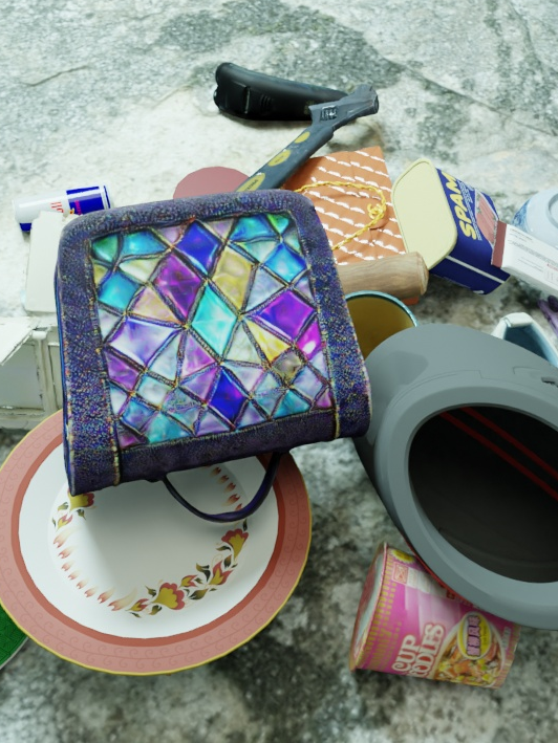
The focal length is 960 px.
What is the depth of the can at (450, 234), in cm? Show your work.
Edge pixels: (393, 207), (509, 276)
Real span parallel to the image plane ~ 12.8 cm
Span in pixels = sqrt((509 - 393)**2 + (276 - 207)**2) = 135 px
Distance from the camera = focal length * real span / span in pixels = 960 * 12.8 / 135 = 91.0 cm
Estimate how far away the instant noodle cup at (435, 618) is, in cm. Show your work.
Edge pixels: (359, 604), (517, 641)
Real span parallel to the image plane ~ 11.9 cm
Span in pixels = sqrt((517 - 359)**2 + (641 - 604)**2) = 162 px
Distance from the camera = focal length * real span / span in pixels = 960 * 11.9 / 162 = 70.5 cm
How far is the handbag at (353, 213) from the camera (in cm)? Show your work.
Edge pixels: (331, 153), (357, 263)
Real span parallel to the image plane ~ 11.0 cm
Span in pixels = sqrt((357 - 331)**2 + (263 - 153)**2) = 113 px
Distance from the camera = focal length * real span / span in pixels = 960 * 11.0 / 113 = 93.5 cm
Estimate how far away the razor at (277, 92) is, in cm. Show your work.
Edge pixels: (216, 67), (341, 98)
Real span parallel to the image plane ~ 13.9 cm
Span in pixels = sqrt((341 - 216)**2 + (98 - 67)**2) = 129 px
Distance from the camera = focal length * real span / span in pixels = 960 * 13.9 / 129 = 103.4 cm
